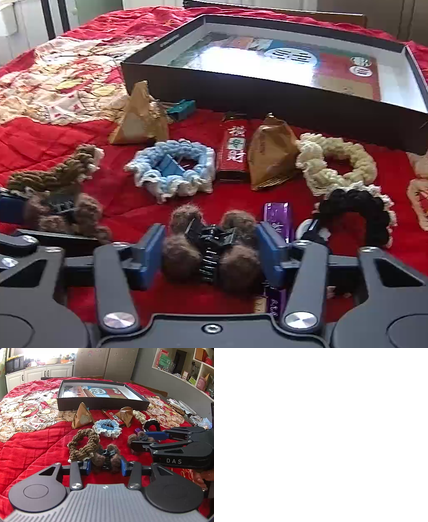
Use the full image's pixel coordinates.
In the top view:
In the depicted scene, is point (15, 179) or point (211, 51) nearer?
point (15, 179)

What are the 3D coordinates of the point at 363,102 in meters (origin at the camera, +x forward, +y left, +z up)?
(0.229, -0.123, 0.057)

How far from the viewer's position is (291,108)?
26.3 centimetres

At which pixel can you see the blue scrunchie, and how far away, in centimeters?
(171, 169), 22.2 centimeters

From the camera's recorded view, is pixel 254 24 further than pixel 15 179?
Yes

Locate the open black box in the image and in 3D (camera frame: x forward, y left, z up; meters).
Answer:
[297,101], at (0.255, -0.072, 0.062)

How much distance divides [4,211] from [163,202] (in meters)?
0.11

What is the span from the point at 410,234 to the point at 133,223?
7.34 inches

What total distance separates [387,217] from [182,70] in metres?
0.22

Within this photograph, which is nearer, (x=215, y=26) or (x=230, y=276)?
(x=230, y=276)

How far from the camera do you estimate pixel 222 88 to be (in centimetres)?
27.9

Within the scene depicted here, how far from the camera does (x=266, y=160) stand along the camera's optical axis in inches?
8.48

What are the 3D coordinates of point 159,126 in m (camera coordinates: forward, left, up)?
(0.254, 0.046, 0.040)

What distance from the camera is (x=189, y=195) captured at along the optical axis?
0.683ft

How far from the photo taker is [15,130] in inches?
11.55

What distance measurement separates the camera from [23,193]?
0.17m

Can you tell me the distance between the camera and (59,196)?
6.97 inches

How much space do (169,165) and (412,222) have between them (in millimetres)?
182

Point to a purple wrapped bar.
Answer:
(277,222)

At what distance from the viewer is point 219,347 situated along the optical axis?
51 millimetres
